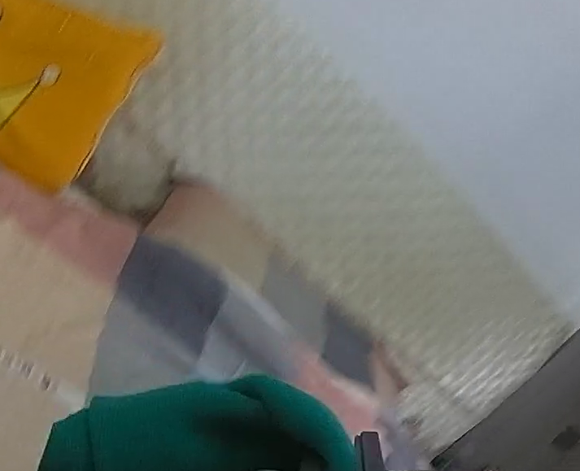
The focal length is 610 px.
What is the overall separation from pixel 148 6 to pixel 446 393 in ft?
3.904

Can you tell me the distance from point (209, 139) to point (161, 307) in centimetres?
43.1

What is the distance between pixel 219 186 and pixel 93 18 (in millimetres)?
436

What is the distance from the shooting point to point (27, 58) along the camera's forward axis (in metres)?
1.001

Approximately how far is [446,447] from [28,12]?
1517 mm

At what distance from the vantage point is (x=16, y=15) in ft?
3.280

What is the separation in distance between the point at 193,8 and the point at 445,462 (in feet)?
4.542

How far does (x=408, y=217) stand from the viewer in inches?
54.76

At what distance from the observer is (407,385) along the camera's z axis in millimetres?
1530

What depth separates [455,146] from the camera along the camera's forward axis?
141.9 centimetres

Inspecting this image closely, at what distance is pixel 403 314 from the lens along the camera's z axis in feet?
4.785

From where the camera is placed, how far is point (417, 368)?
152.0cm

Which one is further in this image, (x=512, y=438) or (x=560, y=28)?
(x=512, y=438)

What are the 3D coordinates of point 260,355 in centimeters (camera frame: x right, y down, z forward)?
(-5.1, 20.2, 103.4)

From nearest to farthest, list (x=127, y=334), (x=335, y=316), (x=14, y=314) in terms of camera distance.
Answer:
(x=14, y=314) → (x=127, y=334) → (x=335, y=316)

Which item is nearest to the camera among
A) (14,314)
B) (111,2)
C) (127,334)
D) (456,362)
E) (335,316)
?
(14,314)

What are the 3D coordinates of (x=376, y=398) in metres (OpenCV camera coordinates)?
(0.182, 0.344, 1.277)

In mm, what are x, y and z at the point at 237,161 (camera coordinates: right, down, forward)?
(-110, -154, 1277)

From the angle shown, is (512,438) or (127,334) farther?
(512,438)

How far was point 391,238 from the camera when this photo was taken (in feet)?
4.584

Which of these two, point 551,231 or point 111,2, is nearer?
point 111,2

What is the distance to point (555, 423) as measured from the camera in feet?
5.680

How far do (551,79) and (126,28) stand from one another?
3.247 feet
